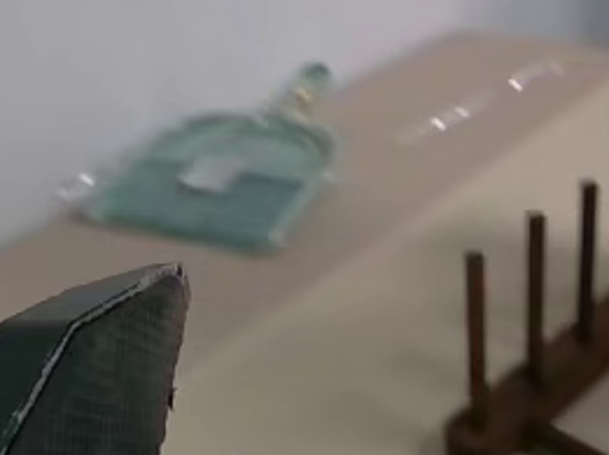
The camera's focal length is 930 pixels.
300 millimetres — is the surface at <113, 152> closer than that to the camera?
No.

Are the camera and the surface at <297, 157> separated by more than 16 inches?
Yes.

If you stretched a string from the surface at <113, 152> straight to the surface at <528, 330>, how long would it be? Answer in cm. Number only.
35.6

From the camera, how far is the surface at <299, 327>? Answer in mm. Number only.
469

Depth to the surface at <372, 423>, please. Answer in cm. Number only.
39.6

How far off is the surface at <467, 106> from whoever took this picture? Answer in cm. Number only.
71.6

